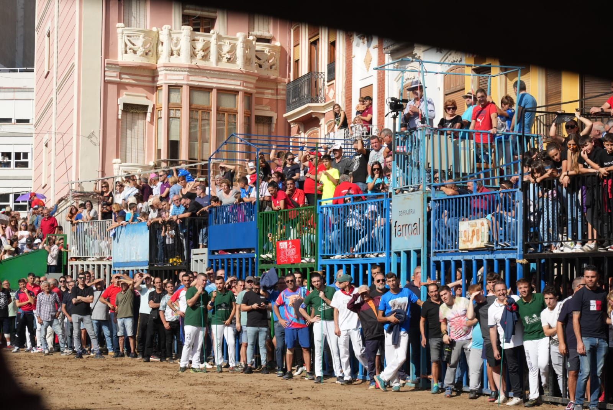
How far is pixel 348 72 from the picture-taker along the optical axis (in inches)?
1276

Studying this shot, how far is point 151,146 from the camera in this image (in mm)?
37906

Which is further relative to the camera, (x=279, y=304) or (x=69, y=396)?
(x=279, y=304)

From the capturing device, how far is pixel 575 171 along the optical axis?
13.2 m

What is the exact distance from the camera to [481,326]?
14.4 metres

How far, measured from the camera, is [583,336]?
502 inches

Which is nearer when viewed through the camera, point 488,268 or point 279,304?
point 488,268

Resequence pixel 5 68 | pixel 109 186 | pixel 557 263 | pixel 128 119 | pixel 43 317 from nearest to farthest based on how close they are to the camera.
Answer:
pixel 557 263 < pixel 43 317 < pixel 109 186 < pixel 128 119 < pixel 5 68

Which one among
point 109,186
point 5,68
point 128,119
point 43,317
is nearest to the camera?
point 43,317

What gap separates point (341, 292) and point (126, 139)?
2233cm

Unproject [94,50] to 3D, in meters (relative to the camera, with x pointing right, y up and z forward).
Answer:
(-8.23, 5.98, 36.97)

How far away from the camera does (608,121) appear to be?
46.9 ft

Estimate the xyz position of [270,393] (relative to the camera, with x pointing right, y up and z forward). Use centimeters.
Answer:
(-61, -315, 1598)

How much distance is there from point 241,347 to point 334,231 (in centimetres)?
351

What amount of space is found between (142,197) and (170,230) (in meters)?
3.82

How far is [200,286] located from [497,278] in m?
8.00

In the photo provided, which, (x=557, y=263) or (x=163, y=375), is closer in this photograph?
(x=557, y=263)

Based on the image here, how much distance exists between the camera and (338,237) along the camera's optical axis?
62.2 feet

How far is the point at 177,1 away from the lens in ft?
4.16

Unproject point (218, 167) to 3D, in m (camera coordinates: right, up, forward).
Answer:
(-3.05, 1.29, 33.00)

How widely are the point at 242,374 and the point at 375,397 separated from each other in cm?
537

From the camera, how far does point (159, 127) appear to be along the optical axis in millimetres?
37875

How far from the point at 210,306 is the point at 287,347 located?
8.02 feet
